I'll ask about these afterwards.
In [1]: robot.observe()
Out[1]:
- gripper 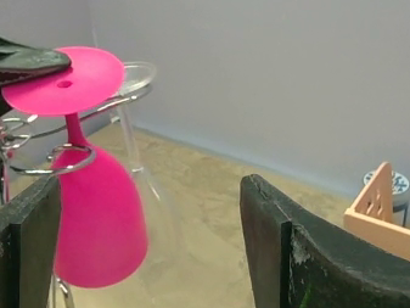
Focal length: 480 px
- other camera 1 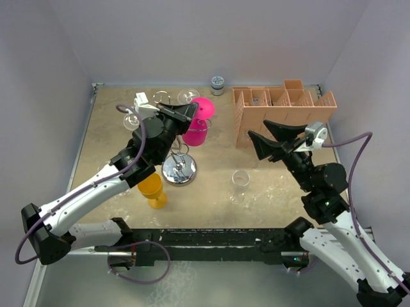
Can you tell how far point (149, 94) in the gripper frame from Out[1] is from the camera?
It's about 99.8 cm away.
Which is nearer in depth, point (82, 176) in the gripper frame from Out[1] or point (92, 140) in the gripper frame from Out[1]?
Point (82, 176) in the gripper frame from Out[1] sits closer.
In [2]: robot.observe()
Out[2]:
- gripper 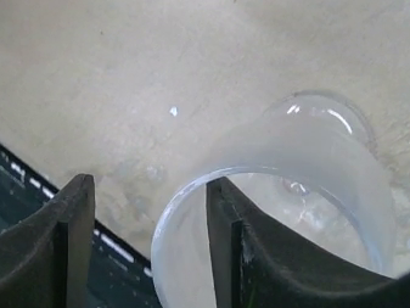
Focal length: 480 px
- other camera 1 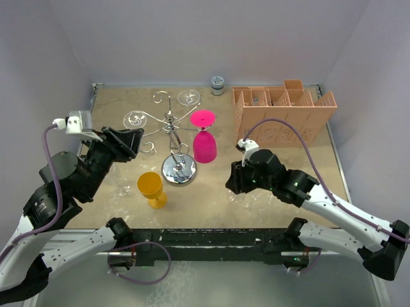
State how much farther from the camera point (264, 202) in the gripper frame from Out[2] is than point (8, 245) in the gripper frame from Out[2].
About 20.8 cm further away.
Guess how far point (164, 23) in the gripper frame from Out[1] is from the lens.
88.0 cm, roughly.
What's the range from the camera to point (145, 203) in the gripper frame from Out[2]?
It's about 32.4 cm away.
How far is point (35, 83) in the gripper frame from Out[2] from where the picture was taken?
Depth: 33.5 cm.
